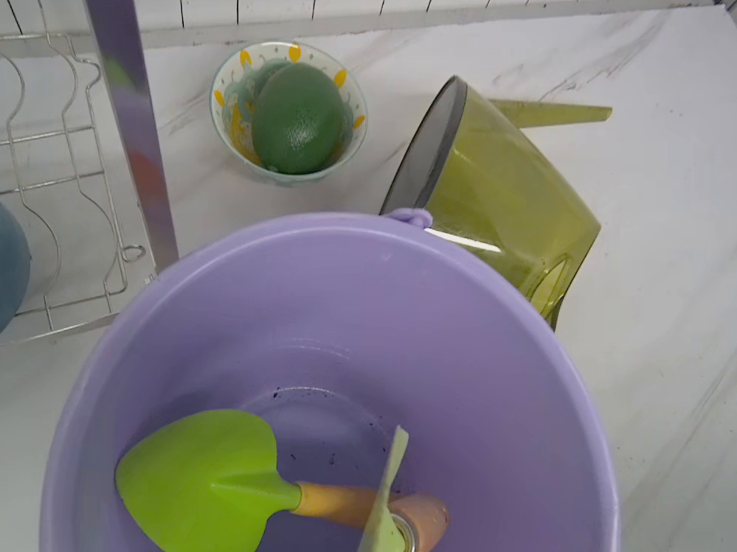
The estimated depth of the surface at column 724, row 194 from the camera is 56.9 cm.
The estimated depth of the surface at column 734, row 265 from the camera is 53.3 cm.
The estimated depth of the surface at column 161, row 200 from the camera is 20.7 cm.
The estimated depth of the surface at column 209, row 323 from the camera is 22.3 cm.
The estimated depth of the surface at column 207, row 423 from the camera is 22.9 cm.
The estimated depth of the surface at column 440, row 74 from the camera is 51.1 cm.
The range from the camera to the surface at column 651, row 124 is 57.7 cm.
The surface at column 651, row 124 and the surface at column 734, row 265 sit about 16.3 cm from each other.
